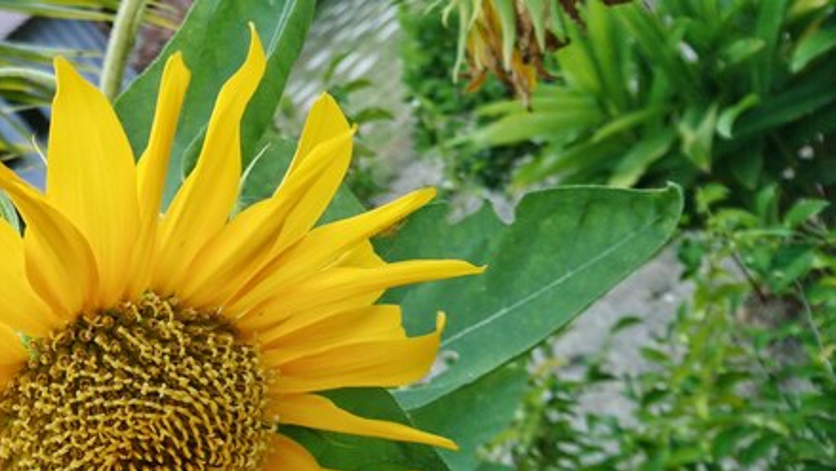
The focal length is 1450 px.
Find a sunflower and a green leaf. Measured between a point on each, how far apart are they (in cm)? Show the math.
Sunflower: pixel (109, 376), depth ≈ 35.0 cm
Green leaf: pixel (526, 271), depth ≈ 38.2 cm
Offset in the image plane ≈ 11.0 cm
Depth offset = 38.2 − 35.0 = 3.2 cm
Distance = √(offset in the image plane² + depth offset²) = √(11.0² + 3.2²) = 11.5 cm
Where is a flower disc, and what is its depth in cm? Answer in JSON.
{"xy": [128, 431], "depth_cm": 35.8}
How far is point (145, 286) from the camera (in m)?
0.342
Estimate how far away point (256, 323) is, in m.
0.350
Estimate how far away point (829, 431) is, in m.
0.451
